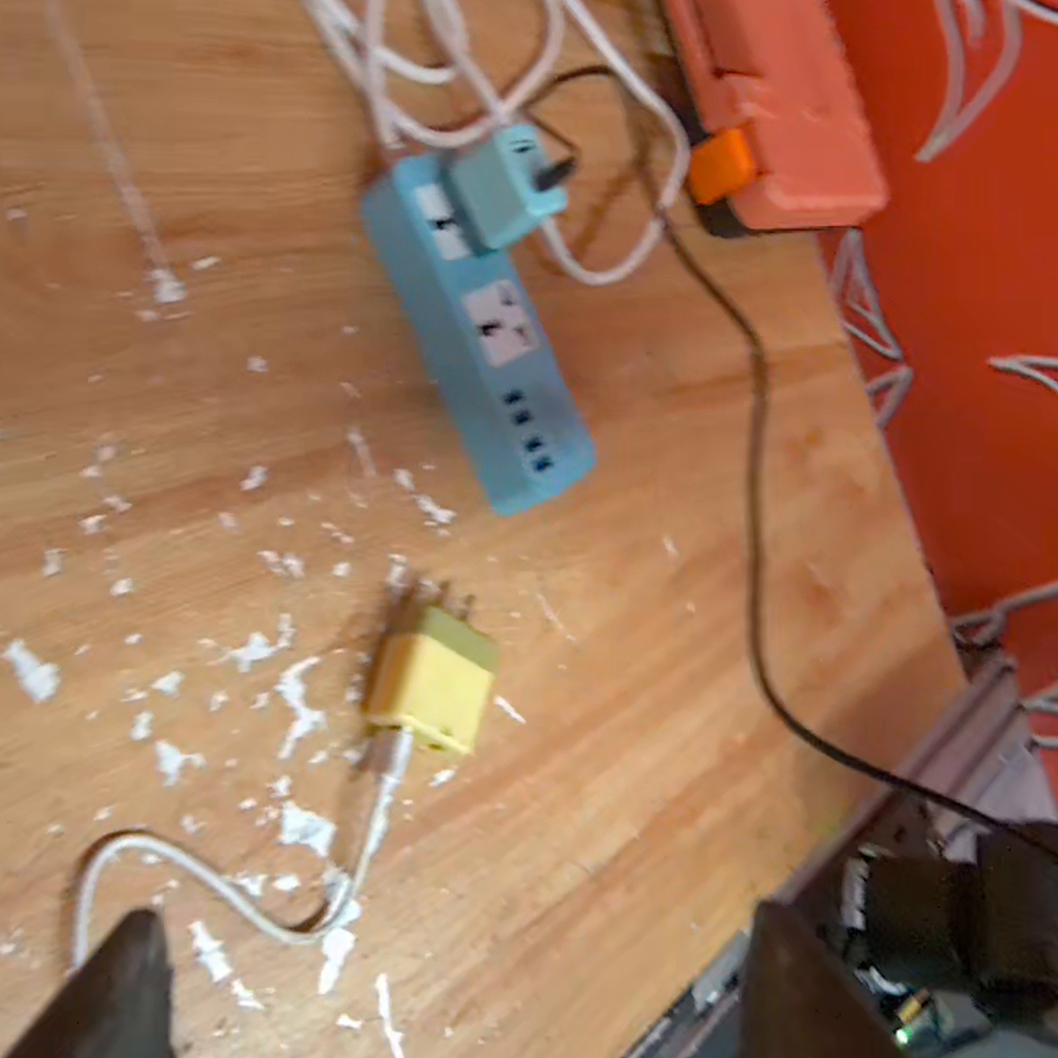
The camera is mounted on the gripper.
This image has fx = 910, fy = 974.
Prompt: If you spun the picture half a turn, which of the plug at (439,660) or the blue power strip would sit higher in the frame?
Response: the plug

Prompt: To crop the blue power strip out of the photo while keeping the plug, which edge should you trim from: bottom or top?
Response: top

